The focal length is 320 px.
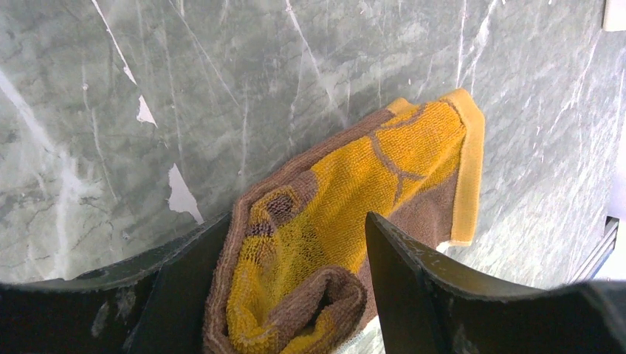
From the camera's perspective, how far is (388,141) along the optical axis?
161 millimetres

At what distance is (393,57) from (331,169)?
0.084 meters

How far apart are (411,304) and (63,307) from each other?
72 millimetres

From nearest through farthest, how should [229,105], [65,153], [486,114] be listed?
[65,153] < [229,105] < [486,114]

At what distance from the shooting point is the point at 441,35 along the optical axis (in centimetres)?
20.5

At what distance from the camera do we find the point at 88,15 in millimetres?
106

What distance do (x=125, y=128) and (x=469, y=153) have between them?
184mm

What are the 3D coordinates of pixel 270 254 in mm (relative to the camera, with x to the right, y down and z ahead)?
(-18, 32, 136)

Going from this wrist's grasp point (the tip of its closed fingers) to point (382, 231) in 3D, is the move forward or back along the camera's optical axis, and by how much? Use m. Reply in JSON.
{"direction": "back", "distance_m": 0.036}

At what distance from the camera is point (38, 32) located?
0.100m

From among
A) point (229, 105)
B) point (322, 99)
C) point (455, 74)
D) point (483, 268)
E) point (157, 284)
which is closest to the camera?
point (157, 284)

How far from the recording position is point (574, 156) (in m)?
0.392

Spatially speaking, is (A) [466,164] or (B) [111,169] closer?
(B) [111,169]

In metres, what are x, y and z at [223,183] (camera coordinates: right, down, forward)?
(-0.041, 0.002, 0.146)

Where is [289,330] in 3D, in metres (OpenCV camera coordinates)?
(-0.008, 0.055, 0.116)

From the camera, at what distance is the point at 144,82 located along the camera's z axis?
119 mm

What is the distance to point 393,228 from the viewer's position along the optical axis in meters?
0.118

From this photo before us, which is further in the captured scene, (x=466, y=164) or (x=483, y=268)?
(x=483, y=268)

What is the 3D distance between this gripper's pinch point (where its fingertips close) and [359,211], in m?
0.032

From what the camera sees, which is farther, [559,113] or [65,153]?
[559,113]

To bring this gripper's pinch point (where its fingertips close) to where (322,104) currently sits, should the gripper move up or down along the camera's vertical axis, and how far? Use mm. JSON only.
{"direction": "up", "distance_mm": 56}

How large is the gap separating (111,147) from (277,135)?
0.070 metres

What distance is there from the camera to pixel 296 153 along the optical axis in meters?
0.165

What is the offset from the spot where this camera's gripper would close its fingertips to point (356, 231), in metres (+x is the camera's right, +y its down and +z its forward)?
(0.028, 0.009, 0.012)

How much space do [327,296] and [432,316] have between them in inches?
2.71

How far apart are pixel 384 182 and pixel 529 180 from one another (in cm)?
25.9

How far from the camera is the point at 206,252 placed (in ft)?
0.358
